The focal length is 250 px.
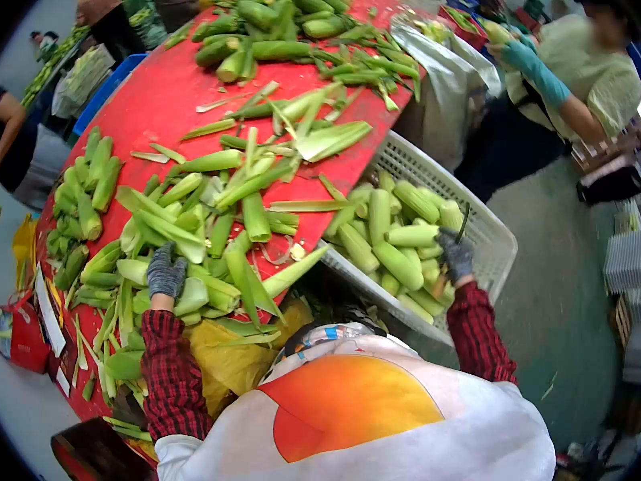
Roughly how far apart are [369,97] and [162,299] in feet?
2.33

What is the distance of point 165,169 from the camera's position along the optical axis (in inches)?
23.20

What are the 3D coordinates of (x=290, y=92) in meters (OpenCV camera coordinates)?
(-0.093, -0.443, 0.640)

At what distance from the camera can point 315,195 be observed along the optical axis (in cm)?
55.9

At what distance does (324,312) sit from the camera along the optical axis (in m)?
1.24

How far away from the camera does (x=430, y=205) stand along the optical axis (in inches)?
28.87

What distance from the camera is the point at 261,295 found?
1.584ft

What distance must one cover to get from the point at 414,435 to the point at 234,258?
1.356 ft

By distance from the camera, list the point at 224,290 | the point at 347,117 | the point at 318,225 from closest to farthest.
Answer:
the point at 224,290, the point at 318,225, the point at 347,117

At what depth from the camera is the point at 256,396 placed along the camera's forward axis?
225mm

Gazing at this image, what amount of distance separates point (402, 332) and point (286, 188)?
1127 millimetres

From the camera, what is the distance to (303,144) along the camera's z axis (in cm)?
55.8

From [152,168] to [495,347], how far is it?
0.94 metres

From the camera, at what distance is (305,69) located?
2.077ft

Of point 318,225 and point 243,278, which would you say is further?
point 318,225

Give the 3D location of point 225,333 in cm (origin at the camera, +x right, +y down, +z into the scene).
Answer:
(-20.2, 19.7, 47.0)

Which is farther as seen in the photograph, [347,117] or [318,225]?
[347,117]

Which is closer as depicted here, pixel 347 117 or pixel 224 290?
pixel 224 290

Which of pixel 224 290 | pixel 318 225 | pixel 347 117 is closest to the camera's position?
pixel 224 290

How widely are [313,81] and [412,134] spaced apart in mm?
611

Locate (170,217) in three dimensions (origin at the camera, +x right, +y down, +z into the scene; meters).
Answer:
(-0.349, -0.053, 0.497)

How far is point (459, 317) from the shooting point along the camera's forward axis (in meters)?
0.40

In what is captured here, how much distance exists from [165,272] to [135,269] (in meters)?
0.25
